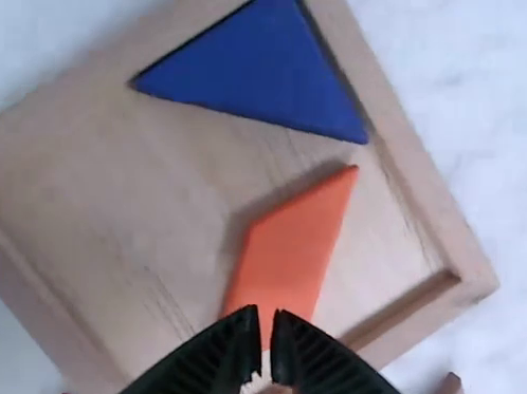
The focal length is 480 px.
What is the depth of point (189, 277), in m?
0.142
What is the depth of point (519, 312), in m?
0.159
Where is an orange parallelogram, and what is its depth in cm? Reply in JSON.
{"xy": [292, 248], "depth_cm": 14.3}
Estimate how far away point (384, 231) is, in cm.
14.7
